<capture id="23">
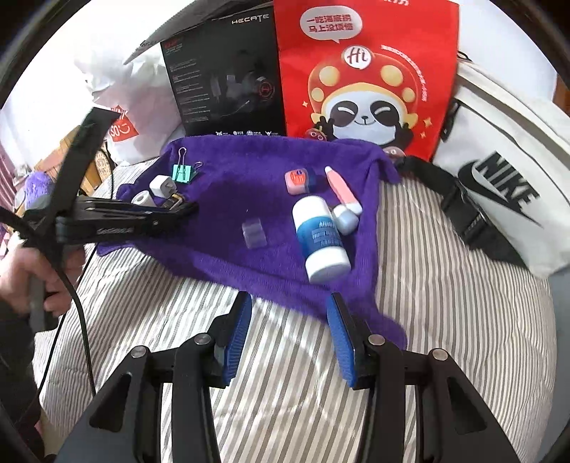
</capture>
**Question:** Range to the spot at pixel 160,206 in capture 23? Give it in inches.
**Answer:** 10.1

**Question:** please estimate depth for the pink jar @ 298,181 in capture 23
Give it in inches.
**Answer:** 9.6

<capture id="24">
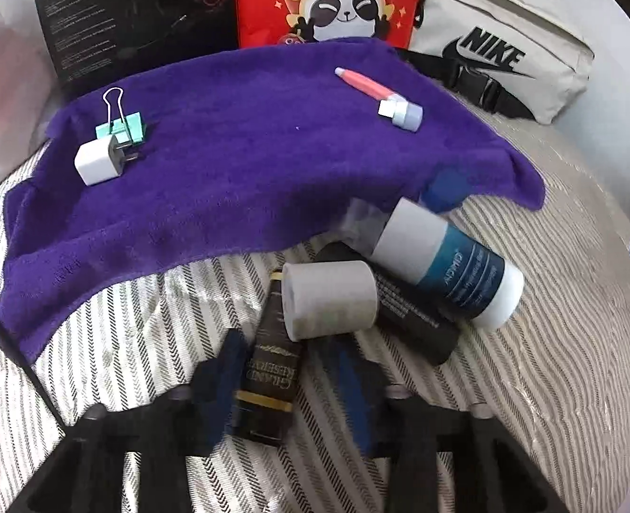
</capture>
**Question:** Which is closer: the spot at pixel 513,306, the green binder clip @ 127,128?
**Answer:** spot at pixel 513,306

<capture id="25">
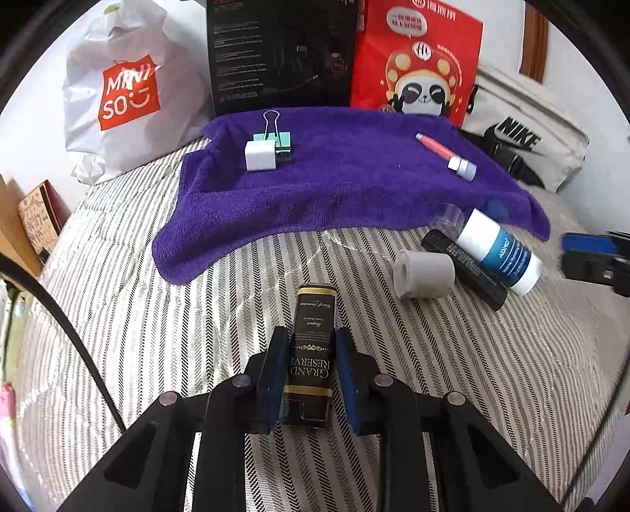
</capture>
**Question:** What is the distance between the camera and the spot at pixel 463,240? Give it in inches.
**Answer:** 6.1

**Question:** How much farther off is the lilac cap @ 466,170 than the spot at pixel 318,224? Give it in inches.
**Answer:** 2.2

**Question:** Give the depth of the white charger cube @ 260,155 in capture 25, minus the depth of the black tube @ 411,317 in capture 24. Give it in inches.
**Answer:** 3.1

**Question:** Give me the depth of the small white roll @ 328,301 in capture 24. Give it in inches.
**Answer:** 4.0

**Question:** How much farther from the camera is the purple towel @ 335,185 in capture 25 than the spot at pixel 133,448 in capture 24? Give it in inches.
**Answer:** 3.7

